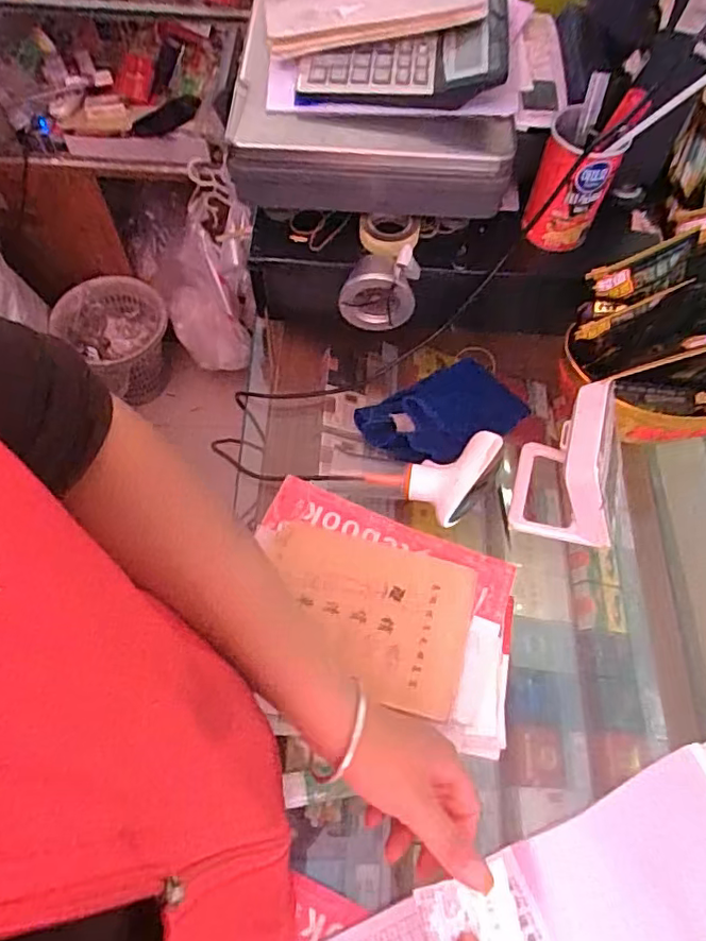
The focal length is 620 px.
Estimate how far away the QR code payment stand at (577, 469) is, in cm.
55.0
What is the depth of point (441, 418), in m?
0.601
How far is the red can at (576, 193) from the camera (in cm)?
58.2
